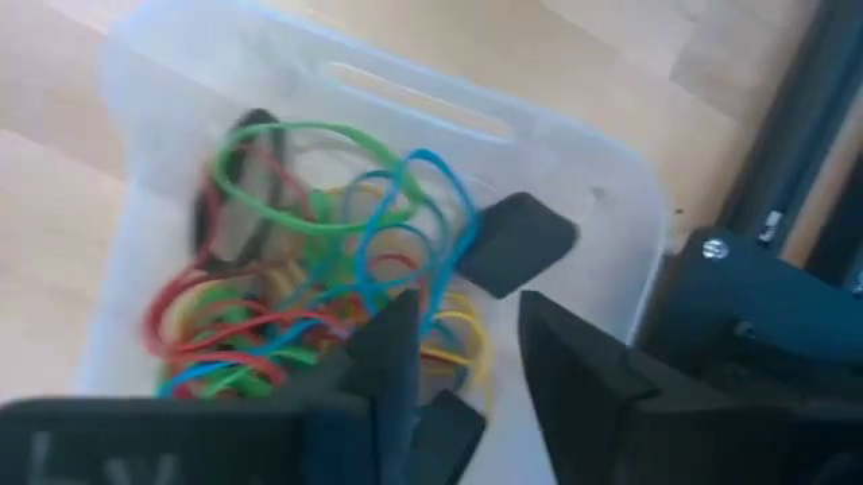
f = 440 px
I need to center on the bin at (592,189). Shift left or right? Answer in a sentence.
Aligning the TCP with the bin at (592,189) requires a shift to the right.
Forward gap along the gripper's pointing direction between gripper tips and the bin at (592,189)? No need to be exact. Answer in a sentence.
Looking down the gripper's axis, the fingertips are behind the bin at (592,189) by 3 inches.
